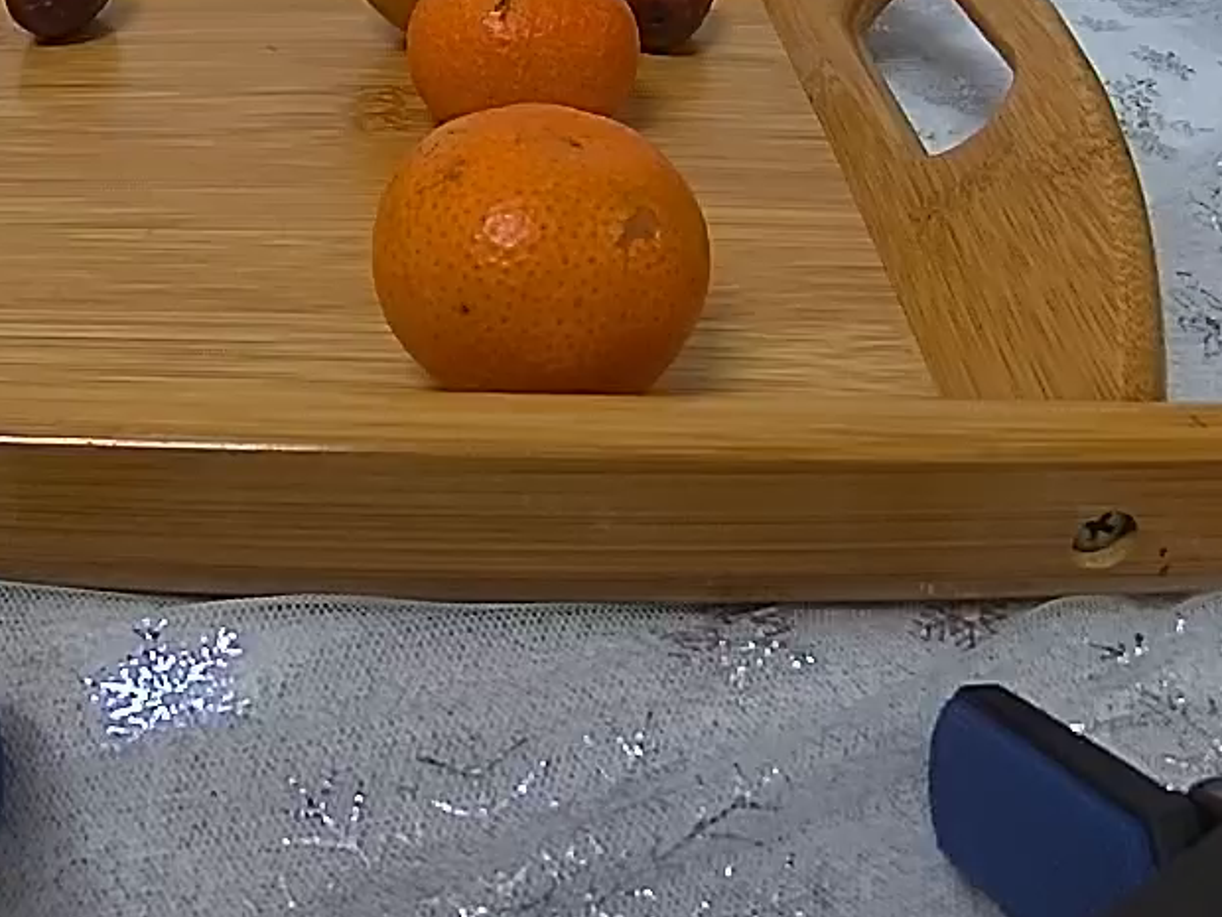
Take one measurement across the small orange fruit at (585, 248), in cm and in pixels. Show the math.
True span ≈ 4.1 cm
Edges: (373, 248), (708, 248)
Span in the image = 708 - 373 = 335 px
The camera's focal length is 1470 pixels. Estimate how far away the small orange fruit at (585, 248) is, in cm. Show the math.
Depth = focal length · true span / span in the image = 1470 · 4.1 / 335 = 18.0 cm
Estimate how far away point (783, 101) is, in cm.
27.9
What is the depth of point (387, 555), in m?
0.162
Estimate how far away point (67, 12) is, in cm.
29.8
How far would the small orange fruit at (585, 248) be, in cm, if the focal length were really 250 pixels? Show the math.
Depth = focal length · true span / span in the image = 250 · 4.1 / 335 = 3.1 cm
